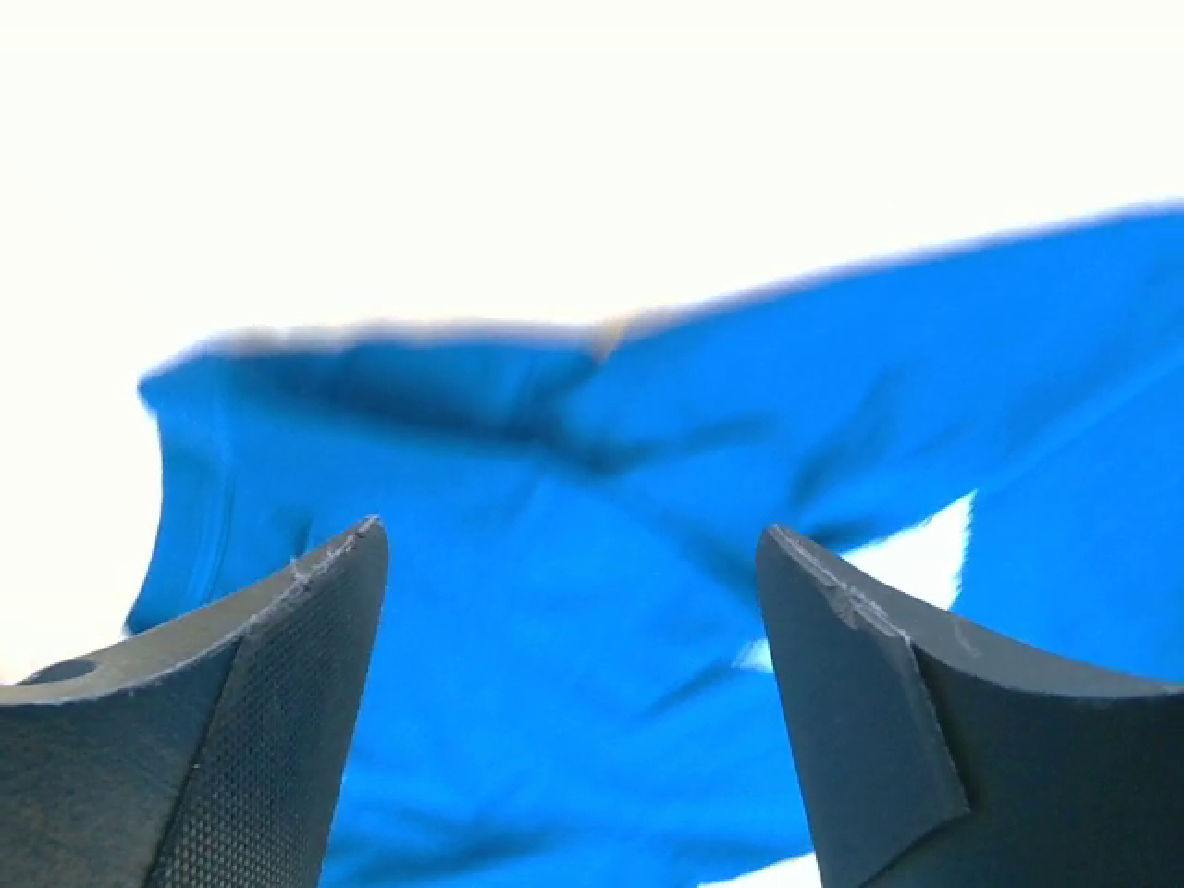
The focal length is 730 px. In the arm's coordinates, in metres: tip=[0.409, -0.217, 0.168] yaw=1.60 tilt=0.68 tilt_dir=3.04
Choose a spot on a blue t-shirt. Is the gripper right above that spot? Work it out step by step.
Blue t-shirt: pixel (557, 481)
Where the gripper would land: (541, 418)
Gap right in the image ≈ 0.007 m
Gap up in the image ≈ -0.026 m
Image right, in the arm's axes = (cos(yaw), sin(yaw)) = (cos(1.60), sin(1.60)) = (-0.029, 1.000)
Image up, in the arm's axes = (-sin(yaw), cos(yaw)) = (-1.000, -0.029)
Move = gap right × image right + gap up × image up = 0.007 × (-0.029, 1.000) + (-0.026) × (-1.000, -0.029) = (0.026, 0.008) m
New position = tip + move = (0.409, -0.217) + (0.026, 0.008) = (0.435, -0.209) m
Length of the move = √(0.026² + 0.008²) = 0.027 m
Lined up (within 0.02 m)? 0.027 ≥ 0.02, so no
